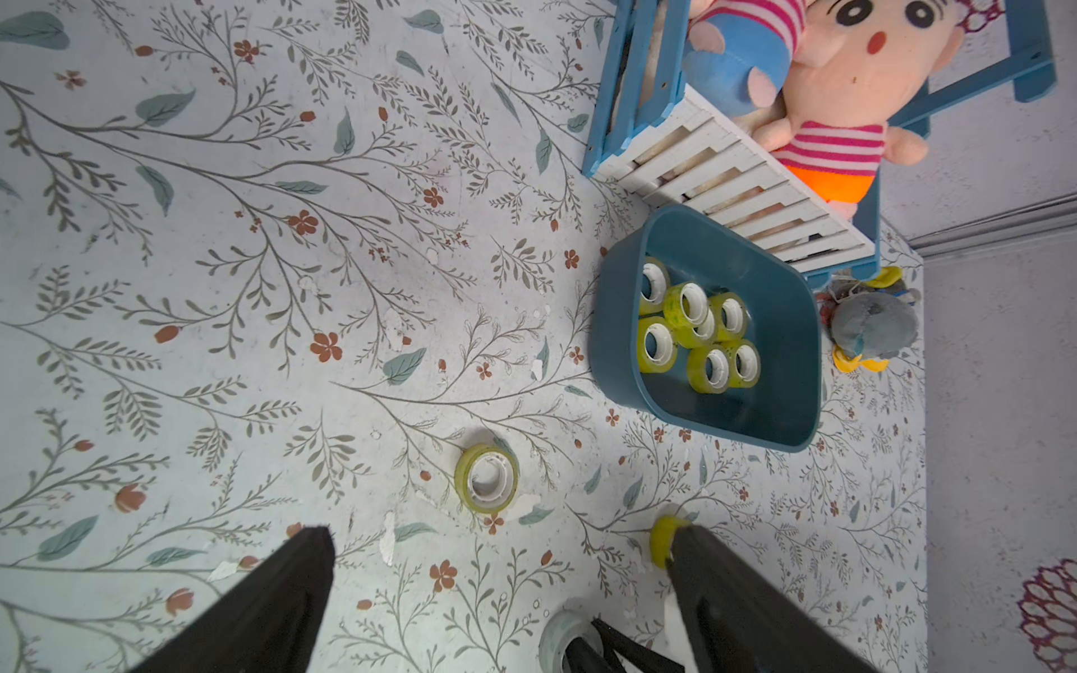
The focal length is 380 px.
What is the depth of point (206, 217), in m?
0.220
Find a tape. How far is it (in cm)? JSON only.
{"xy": [488, 468], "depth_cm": 28.0}
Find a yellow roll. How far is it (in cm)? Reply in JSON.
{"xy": [708, 384], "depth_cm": 37.5}
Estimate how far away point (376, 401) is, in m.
0.250
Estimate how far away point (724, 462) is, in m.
0.399
